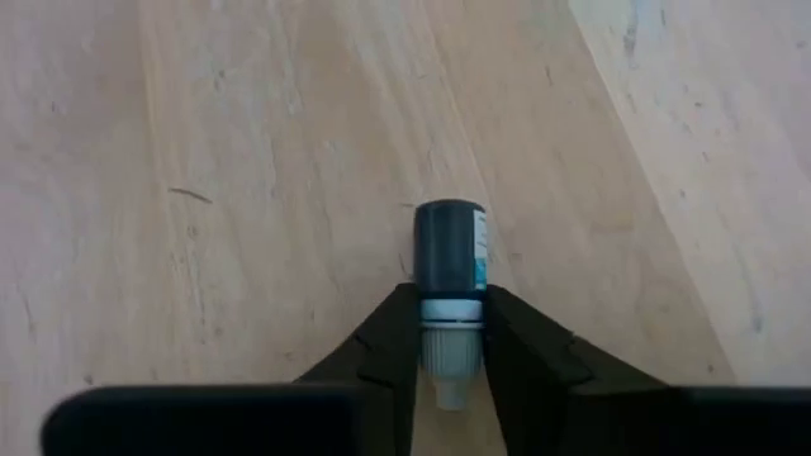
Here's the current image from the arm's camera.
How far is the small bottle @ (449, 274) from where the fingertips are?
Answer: 17 mm.
